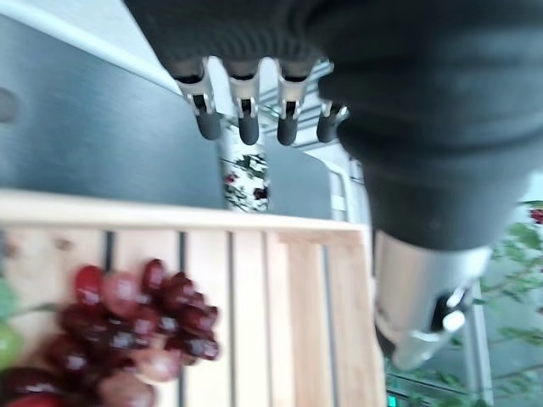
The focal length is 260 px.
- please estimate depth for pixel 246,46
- 7.2 cm
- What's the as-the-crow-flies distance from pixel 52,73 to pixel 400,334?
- 31.5 cm
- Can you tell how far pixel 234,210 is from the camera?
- 38.1 cm
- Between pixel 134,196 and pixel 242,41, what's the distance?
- 24.2 cm
